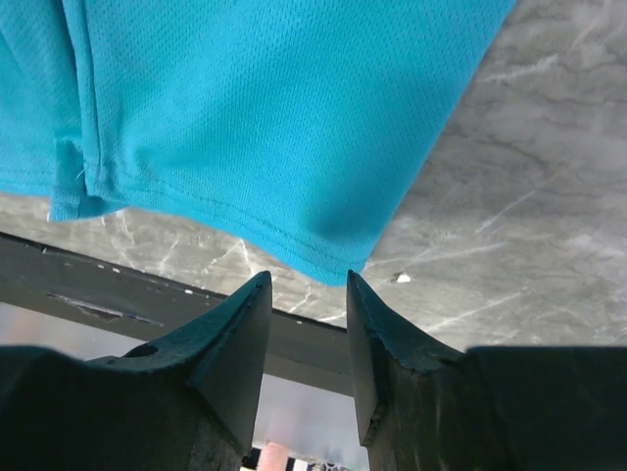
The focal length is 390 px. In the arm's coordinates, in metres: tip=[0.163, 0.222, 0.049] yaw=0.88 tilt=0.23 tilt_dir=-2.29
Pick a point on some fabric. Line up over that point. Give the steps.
Fabric: pixel (279, 123)
Going straight down, the gripper lands at: (324, 227)
Error right in the picture ≈ -0.017 m
Error up in the picture ≈ 0.047 m
Picture right, in the arm's axes = (cos(yaw), sin(yaw)) = (cos(0.88), sin(0.88)) = (0.637, 0.771)
Picture up, in the arm's axes = (-sin(yaw), cos(yaw)) = (-0.771, 0.637)
Move = error right * picture right + error up * picture up = -0.017 * (0.637, 0.771) + 0.047 * (-0.771, 0.637) = (-0.047, 0.017) m
Goal = tip + move = (0.163, 0.222) + (-0.047, 0.017) = (0.116, 0.239) m
Length of the move = sqrt((-0.047)^2 + 0.017^2) = 0.050 m
Lined up before the move (within 0.02 m)? 0.050 >= 0.02, so no
